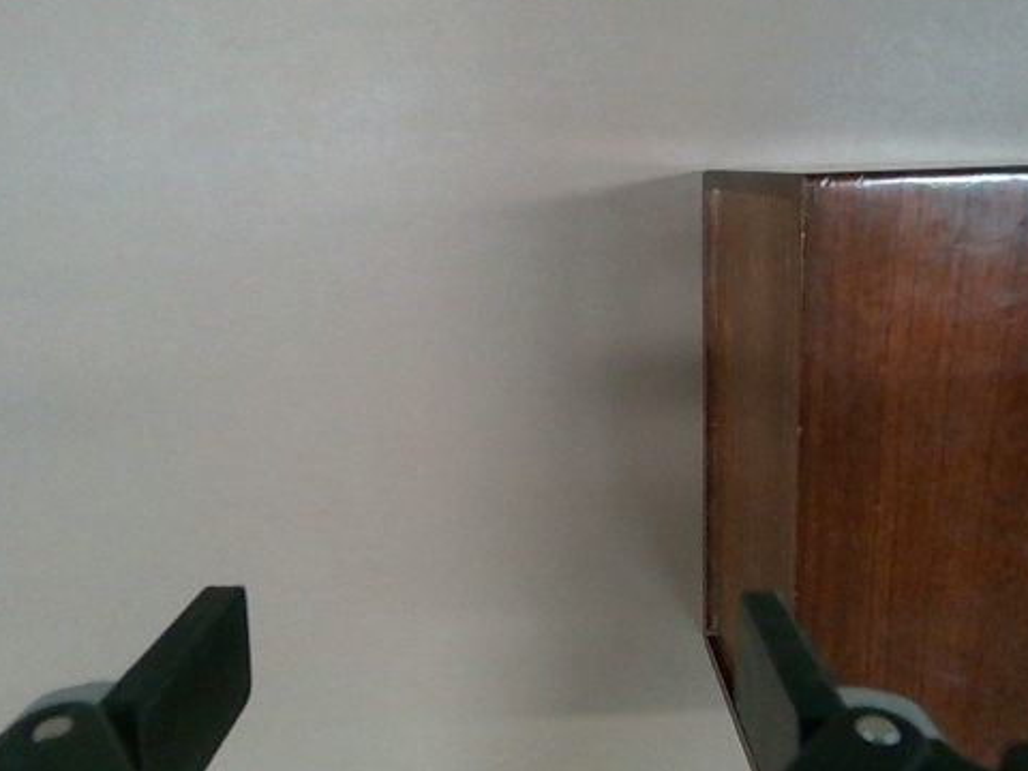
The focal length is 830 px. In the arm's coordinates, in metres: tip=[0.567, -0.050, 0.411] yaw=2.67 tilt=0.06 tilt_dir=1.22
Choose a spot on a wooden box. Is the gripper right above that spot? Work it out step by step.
Wooden box: pixel (962, 365)
Where the gripper would land: (525, 320)
Error right in the picture ~ 0.199 m
Error up in the picture ~ 0.007 m (measured parallel to the ground, though from here the point appears below the landing spot)
Picture right, in the arm's axes = (cos(yaw), sin(yaw)) = (cos(2.67), sin(2.67)) = (-0.891, 0.454)
Picture up, in the arm's axes = (-sin(yaw), cos(yaw)) = (-0.454, -0.891)
Move = error right * picture right + error up * picture up = 0.199 * (-0.891, 0.454) + 0.007 * (-0.454, -0.891) = (-0.180, 0.084) m
Goal = tip + move = (0.567, -0.050) + (-0.180, 0.084) = (0.387, 0.034) m
Length of the move = sqrt((-0.180)**2 + 0.084**2) = 0.199 m
Lined up (within 0.02 m)? 0.199 >= 0.02, so no
